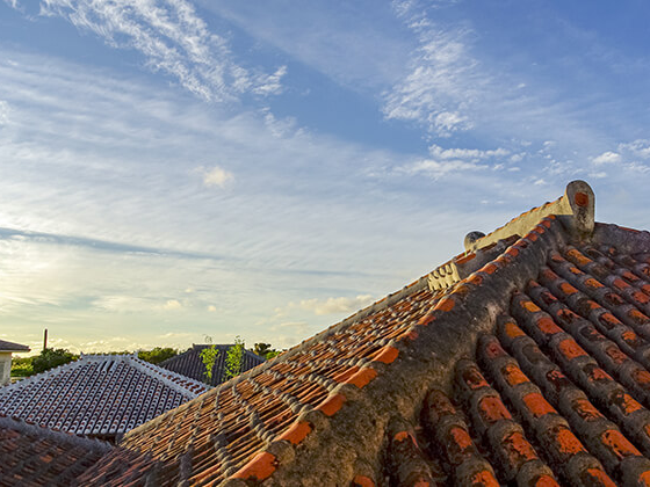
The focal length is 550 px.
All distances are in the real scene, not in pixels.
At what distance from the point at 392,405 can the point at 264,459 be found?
3.07ft

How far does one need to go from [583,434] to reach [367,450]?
4.69ft

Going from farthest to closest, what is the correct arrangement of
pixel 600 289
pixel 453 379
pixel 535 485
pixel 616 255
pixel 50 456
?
pixel 50 456
pixel 616 255
pixel 600 289
pixel 453 379
pixel 535 485

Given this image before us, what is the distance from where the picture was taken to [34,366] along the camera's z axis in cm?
4616

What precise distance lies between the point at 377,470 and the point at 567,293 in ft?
9.58

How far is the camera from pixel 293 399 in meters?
4.60

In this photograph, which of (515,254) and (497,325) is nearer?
(497,325)

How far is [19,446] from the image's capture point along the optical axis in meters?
8.66

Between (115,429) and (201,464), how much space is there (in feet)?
52.7

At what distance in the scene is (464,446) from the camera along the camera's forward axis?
3374mm

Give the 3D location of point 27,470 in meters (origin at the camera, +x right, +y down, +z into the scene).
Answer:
(-4.26, 3.25, 7.96)

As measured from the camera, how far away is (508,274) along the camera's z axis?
5.22m

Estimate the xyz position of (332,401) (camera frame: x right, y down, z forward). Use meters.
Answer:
(0.05, 1.00, 3.50)

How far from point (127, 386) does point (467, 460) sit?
67.4ft

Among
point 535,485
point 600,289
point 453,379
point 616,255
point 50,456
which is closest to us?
point 535,485

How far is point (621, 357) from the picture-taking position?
426 centimetres

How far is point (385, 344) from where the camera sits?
4409 millimetres

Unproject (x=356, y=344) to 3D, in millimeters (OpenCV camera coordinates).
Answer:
(335, 1065, 5793)

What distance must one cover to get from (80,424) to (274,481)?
60.2 feet

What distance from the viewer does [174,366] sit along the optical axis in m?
41.4

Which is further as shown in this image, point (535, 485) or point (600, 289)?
point (600, 289)

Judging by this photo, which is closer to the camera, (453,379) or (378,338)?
(453,379)

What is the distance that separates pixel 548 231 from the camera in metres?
6.24
